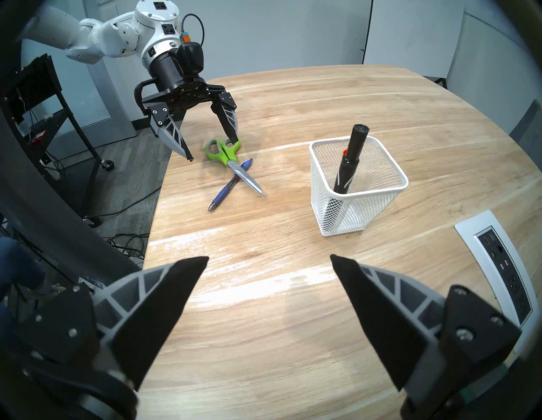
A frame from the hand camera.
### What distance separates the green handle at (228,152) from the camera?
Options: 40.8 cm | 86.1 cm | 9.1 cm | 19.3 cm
40.8 cm

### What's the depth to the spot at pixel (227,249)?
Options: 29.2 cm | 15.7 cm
29.2 cm

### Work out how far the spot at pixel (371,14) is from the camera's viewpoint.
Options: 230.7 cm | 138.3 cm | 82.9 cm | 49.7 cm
138.3 cm

